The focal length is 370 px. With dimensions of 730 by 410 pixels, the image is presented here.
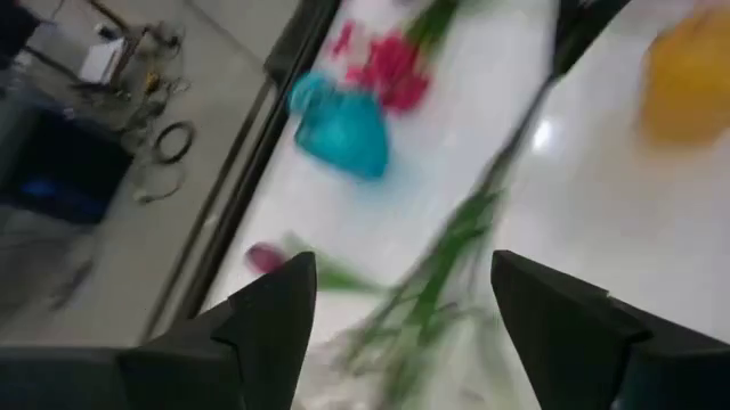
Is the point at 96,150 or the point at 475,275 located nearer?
the point at 475,275

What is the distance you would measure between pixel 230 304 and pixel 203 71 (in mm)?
2763

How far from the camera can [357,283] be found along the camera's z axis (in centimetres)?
36.1

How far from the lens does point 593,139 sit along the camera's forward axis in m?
0.322

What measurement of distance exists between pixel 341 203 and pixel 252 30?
7.401 ft

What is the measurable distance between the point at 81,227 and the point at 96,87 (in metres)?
1.065

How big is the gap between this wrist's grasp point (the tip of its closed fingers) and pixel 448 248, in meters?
0.240

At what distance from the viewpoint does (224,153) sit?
6.631 feet

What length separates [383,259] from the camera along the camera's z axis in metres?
0.364

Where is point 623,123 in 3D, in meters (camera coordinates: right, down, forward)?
(0.221, -0.074, 0.316)

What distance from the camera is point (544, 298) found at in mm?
80

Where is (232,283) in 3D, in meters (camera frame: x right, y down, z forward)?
(-0.159, 0.087, 0.431)

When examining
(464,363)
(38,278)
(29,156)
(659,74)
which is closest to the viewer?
(659,74)

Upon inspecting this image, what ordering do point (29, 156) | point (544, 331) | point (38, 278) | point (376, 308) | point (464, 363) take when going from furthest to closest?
1. point (38, 278)
2. point (29, 156)
3. point (376, 308)
4. point (464, 363)
5. point (544, 331)

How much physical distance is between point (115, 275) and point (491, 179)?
2.299 meters

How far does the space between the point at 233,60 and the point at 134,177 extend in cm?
96.9

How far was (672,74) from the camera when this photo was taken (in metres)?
0.242

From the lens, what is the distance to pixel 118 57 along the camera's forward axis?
8.878 feet

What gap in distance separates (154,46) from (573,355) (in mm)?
3500

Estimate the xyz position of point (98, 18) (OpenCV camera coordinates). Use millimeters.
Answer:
(-2091, -1476, 2837)

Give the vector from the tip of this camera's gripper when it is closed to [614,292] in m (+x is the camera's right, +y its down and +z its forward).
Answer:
(0.174, 0.044, 0.165)

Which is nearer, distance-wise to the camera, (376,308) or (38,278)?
(376,308)

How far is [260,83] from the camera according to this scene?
2123 mm

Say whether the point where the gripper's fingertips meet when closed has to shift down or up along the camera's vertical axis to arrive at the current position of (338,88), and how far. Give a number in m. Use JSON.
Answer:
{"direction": "up", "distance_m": 0.127}

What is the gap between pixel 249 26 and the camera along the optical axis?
229.9 centimetres

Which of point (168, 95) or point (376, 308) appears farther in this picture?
point (168, 95)

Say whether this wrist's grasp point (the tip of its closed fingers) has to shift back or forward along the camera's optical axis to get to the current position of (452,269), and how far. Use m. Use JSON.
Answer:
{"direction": "forward", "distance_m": 0.222}
